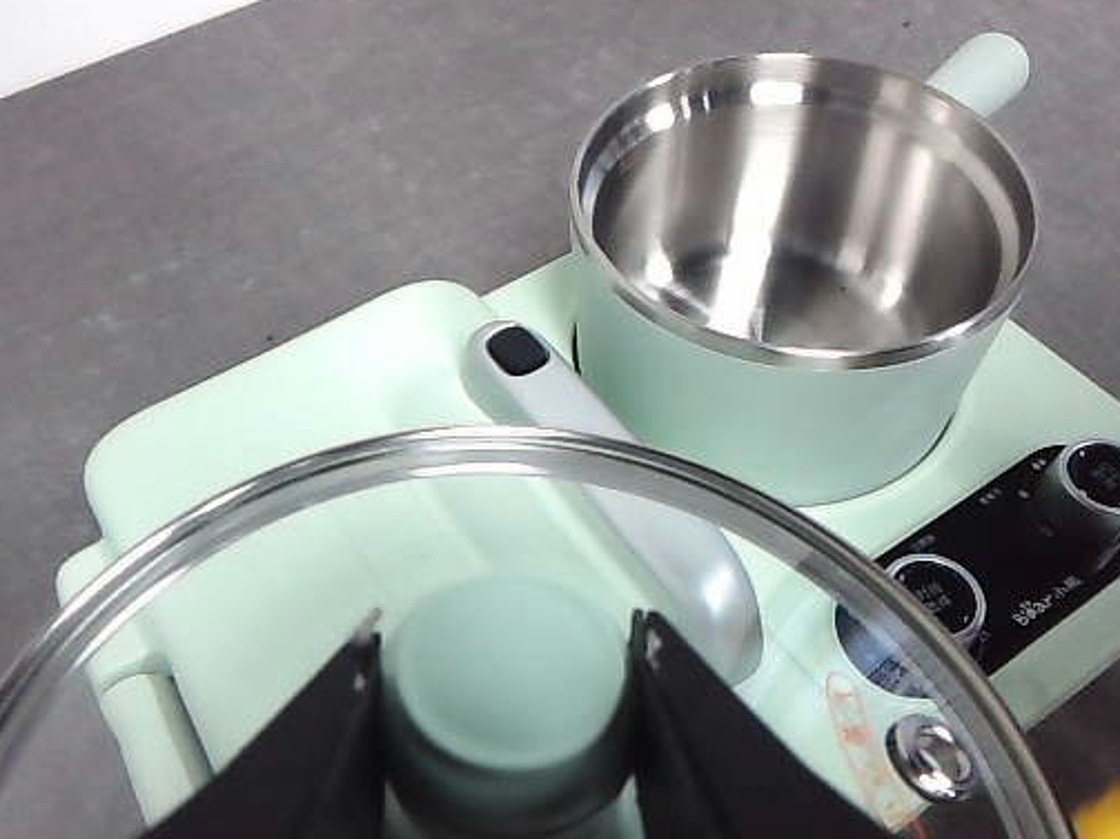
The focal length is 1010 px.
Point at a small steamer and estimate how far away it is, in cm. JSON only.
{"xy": [804, 303], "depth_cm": 41.6}
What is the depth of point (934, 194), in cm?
37.7
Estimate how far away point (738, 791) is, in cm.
8.1
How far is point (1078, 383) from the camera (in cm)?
40.2
